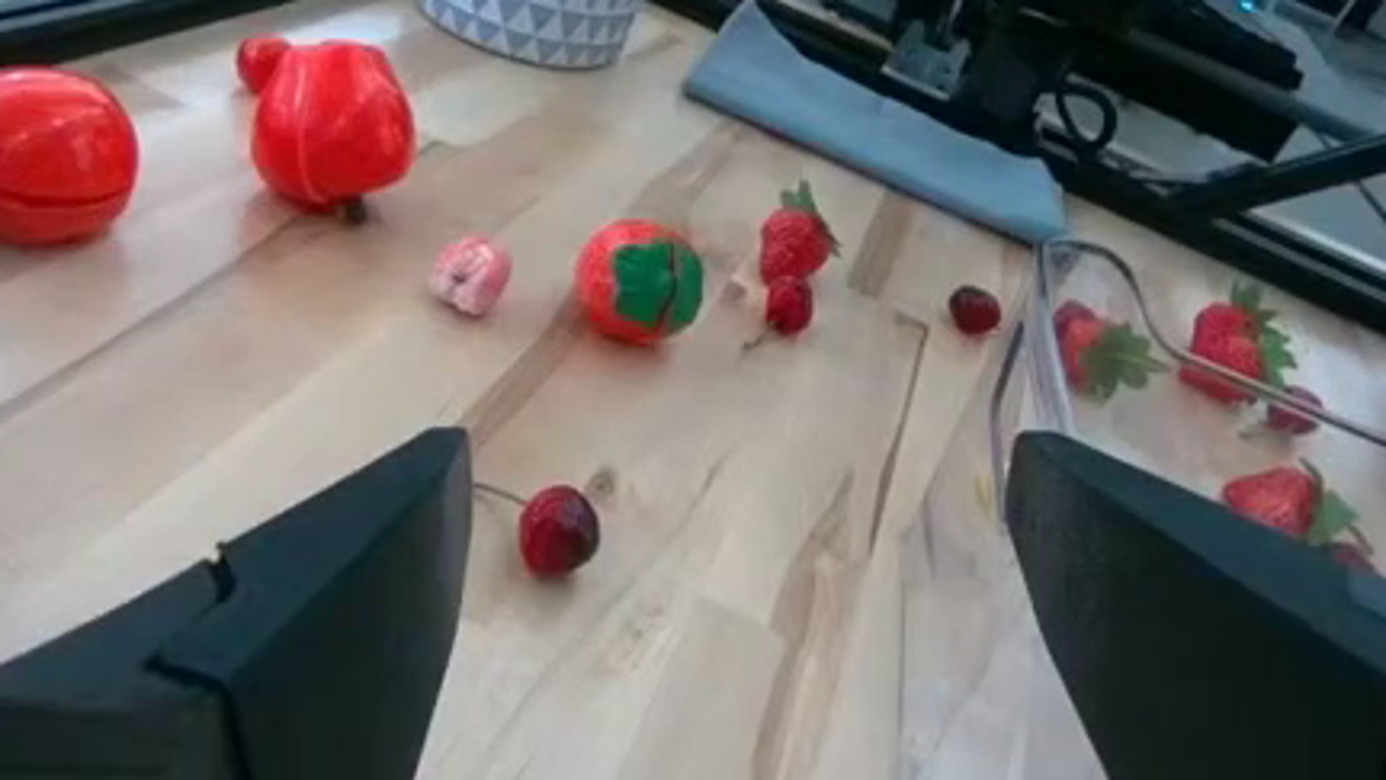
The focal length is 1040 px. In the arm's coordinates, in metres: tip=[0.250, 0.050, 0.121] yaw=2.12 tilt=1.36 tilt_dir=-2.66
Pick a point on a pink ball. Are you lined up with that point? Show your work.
Pink ball: at (473, 268)
Where the gripper would land, going straight down: below the image
Gap right in the image ~ -0.035 m
Gap up in the image ~ 0.210 m
Image right, in the arm's axes = (cos(yaw), sin(yaw)) = (cos(2.12), sin(2.12)) = (-0.522, 0.853)
Image up, in the arm's axes = (-sin(yaw), cos(yaw)) = (-0.853, -0.522)
Move = gap right * image right + gap up * image up = -0.035 * (-0.522, 0.853) + 0.210 * (-0.853, -0.522) = (-0.161, -0.139) m
Target = tip + move = (0.250, 0.050) + (-0.161, -0.139) = (0.089, -0.089) m
Length of the move = sqrt((-0.161)**2 + (-0.139)**2) = 0.213 m
Lined up (within 0.02 m)? 0.213 >= 0.02, so no
